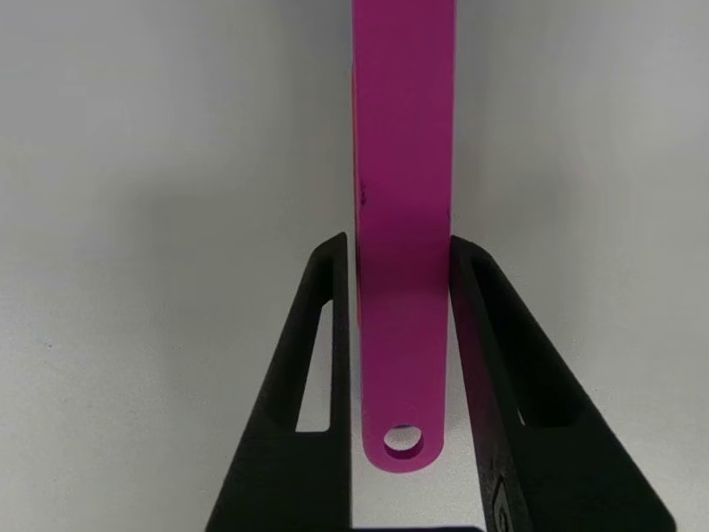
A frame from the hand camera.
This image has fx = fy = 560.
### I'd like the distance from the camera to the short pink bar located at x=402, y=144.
~0.108 meters

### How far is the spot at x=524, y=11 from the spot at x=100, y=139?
~0.104 meters

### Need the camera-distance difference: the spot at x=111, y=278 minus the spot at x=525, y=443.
~0.061 meters

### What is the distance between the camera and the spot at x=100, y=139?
~0.130 meters

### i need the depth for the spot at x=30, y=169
~0.130 meters

